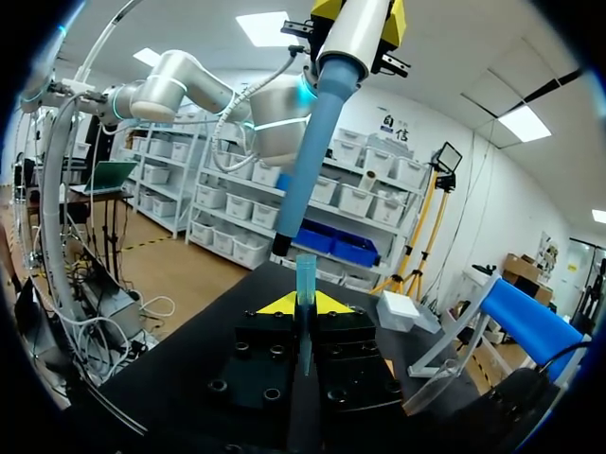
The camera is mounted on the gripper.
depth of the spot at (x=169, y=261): 1.67 m.
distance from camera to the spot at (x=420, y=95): 1.80 m.
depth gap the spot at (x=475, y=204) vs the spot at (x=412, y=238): 0.34 m.
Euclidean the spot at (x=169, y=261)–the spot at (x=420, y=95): 3.43 m.
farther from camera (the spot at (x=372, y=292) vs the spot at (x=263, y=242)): The spot at (x=263, y=242).
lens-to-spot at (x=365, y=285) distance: 2.04 m.
